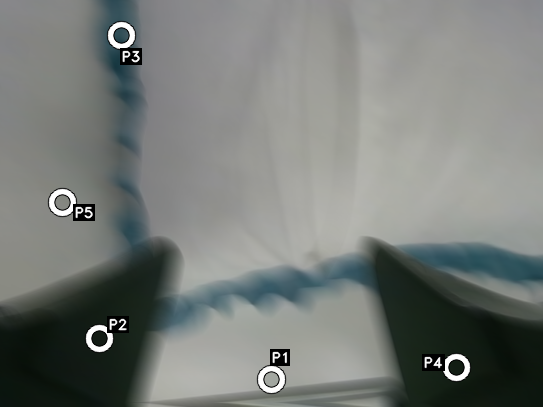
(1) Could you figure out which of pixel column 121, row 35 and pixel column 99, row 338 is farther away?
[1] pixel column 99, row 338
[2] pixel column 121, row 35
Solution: 2
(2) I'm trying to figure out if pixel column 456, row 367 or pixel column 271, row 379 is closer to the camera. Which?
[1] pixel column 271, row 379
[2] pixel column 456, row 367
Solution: 2
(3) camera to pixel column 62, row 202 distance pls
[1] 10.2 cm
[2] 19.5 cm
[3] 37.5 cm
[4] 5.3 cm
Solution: 3
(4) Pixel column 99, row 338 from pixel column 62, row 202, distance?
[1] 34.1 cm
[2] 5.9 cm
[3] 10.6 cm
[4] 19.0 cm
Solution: 1
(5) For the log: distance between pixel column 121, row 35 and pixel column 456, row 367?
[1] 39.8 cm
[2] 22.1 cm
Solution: 1
